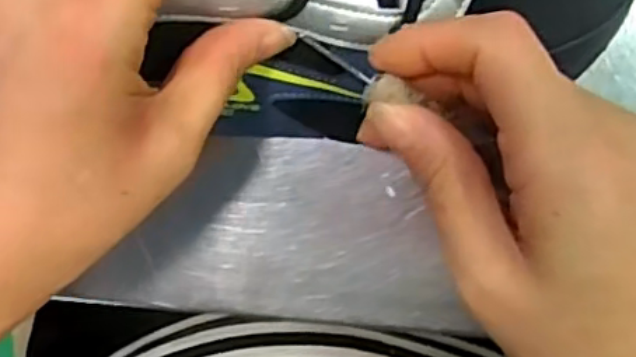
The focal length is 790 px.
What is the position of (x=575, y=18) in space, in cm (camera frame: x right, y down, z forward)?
(8.5, -5.4, 27.4)

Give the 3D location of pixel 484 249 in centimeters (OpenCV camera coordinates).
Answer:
(4.4, 1.9, 22.3)

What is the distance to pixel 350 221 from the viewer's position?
361 mm

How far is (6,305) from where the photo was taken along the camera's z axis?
21.4cm

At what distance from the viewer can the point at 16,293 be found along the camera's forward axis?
8.38 inches

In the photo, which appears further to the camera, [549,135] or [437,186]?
[437,186]

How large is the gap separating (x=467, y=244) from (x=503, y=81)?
4.6 cm

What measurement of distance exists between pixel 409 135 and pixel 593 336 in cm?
7.1

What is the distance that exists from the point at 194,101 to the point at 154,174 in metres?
0.025

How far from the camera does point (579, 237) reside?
0.206 metres

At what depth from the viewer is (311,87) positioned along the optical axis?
0.276 m

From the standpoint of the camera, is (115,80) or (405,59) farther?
(405,59)

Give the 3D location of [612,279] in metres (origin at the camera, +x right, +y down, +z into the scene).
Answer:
(0.071, 0.024, 0.207)

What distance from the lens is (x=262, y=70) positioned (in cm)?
27.1

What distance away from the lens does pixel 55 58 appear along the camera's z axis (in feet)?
0.629

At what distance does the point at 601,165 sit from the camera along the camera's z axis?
20.3cm

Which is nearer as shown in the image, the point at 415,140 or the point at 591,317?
the point at 591,317

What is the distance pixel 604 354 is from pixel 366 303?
0.160m

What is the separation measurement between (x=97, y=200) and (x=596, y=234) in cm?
12.7

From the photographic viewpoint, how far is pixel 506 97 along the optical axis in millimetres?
211
